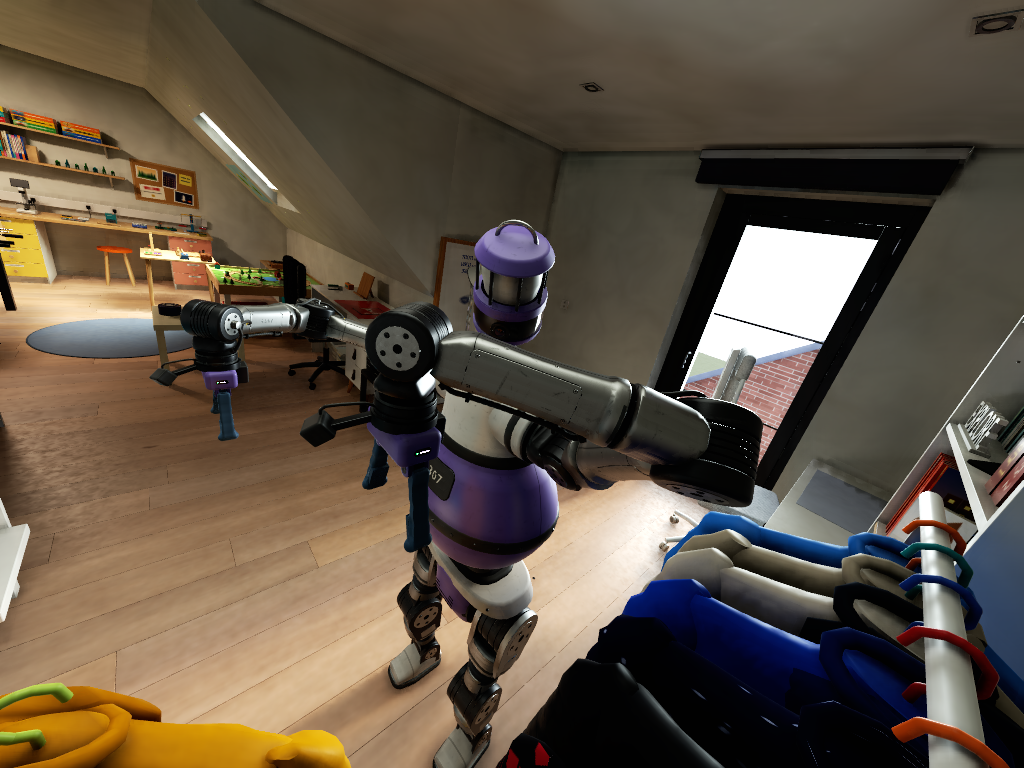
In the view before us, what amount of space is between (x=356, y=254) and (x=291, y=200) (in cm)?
94.6

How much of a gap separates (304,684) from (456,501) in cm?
115.9

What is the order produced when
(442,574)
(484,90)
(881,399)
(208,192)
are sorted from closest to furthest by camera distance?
(442,574) < (881,399) < (484,90) < (208,192)

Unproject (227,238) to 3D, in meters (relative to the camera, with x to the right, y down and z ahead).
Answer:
(-4.456, -2.279, 5.760)

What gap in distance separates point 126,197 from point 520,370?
7.334 metres

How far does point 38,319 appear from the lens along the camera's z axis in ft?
11.580

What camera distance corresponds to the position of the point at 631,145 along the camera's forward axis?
2.751m

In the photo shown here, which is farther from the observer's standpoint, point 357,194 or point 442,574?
point 357,194

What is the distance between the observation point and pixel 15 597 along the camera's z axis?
1.395 meters

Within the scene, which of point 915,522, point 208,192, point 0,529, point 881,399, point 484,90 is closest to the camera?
point 915,522

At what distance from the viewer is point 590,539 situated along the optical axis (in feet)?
7.497

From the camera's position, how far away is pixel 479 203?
3006 millimetres

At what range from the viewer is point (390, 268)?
130.54 inches

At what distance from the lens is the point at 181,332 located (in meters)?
3.890

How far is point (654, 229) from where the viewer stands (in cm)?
282.7

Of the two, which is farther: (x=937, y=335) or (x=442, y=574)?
(x=937, y=335)

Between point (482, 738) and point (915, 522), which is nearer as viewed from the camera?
point (915, 522)

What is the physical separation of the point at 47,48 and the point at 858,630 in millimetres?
6939

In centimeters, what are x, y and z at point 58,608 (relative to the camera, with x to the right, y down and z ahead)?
(-171.8, 85.1, 139.3)

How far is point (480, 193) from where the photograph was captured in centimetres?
297.6

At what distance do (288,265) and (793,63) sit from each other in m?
3.334

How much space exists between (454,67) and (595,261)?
173.1 cm

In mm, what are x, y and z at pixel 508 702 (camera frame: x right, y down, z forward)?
(-13, 1214, 1402)
